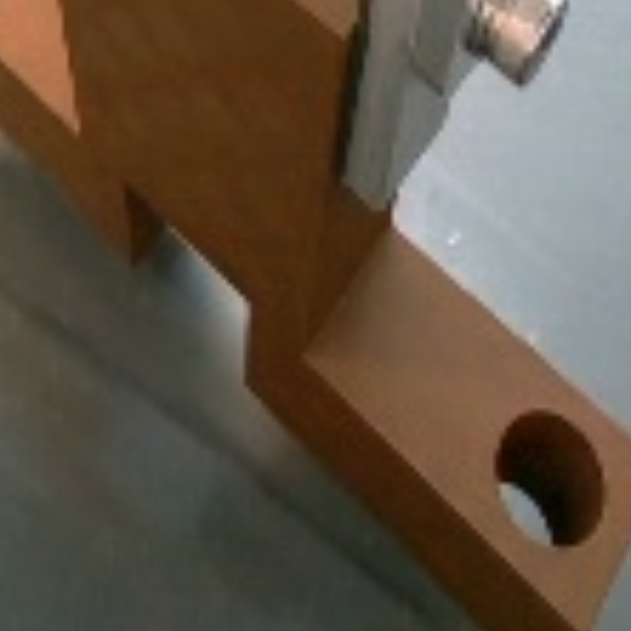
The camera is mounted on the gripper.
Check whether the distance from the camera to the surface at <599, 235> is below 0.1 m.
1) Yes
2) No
2) No
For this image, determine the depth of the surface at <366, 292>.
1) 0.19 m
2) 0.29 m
1) 0.19 m
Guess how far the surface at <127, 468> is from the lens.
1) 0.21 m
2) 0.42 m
1) 0.21 m
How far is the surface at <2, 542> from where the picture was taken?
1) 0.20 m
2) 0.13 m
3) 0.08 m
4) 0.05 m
1) 0.20 m
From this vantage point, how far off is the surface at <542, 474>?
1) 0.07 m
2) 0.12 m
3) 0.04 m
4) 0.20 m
4) 0.20 m
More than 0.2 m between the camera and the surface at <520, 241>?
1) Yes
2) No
1) Yes
